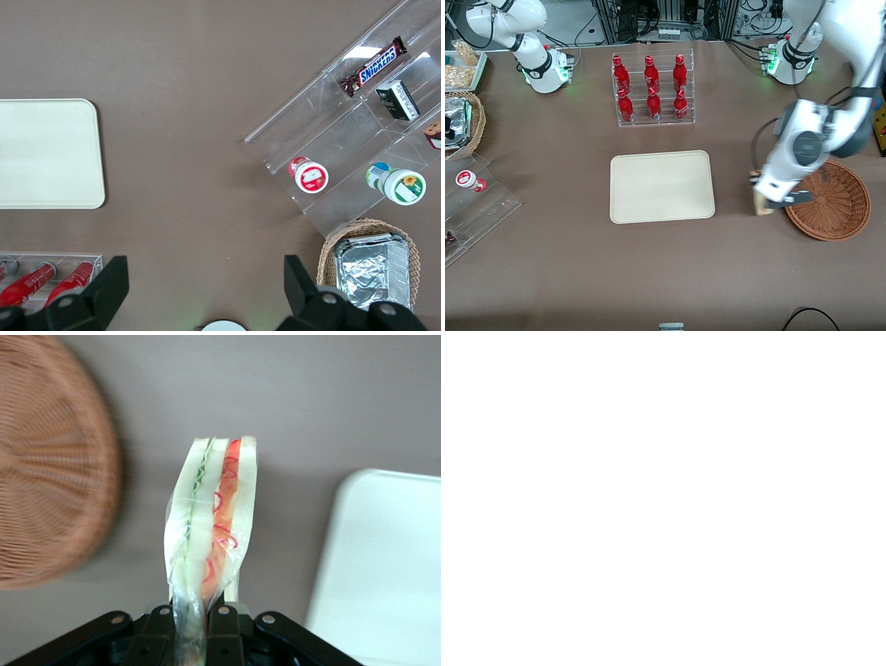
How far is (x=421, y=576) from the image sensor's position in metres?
0.318

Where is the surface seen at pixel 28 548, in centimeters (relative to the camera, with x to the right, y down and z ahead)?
(-24.0, 5.6, 32.9)

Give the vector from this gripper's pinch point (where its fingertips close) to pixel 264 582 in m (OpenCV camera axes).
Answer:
(0.065, 0.046, 0.173)

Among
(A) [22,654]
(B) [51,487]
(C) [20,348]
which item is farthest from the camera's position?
(A) [22,654]

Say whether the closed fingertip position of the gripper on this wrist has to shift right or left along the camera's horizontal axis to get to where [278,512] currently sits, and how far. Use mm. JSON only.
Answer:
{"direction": "right", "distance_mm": 78}

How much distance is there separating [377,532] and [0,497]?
440mm

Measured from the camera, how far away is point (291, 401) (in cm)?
27.7

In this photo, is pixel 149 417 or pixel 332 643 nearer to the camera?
pixel 149 417

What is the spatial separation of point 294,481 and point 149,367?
7.75 inches

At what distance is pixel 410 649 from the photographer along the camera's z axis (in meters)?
0.345

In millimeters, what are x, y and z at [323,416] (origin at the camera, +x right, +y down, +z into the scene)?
(107, -92, 279)

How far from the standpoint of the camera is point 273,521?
1.031 feet

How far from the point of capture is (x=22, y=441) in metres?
0.294

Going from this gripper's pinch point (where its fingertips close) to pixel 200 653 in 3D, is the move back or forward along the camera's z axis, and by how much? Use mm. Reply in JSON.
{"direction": "back", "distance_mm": 49}

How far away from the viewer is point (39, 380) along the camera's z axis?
0.277m

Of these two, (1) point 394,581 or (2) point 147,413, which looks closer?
(2) point 147,413

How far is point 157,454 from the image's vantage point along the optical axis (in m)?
0.301

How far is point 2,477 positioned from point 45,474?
0.052m

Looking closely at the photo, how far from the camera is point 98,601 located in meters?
0.362

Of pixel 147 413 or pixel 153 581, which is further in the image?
pixel 153 581

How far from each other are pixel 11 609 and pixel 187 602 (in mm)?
396

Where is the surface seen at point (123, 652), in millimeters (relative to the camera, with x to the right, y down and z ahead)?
(-39, 59, 105)

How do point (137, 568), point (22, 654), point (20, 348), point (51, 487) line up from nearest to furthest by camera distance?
point (20, 348)
point (51, 487)
point (137, 568)
point (22, 654)

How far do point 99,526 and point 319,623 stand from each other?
292 mm

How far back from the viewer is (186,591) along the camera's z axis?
0.123 metres

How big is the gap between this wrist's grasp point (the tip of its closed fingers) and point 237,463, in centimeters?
8.1

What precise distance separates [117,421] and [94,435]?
0.169ft
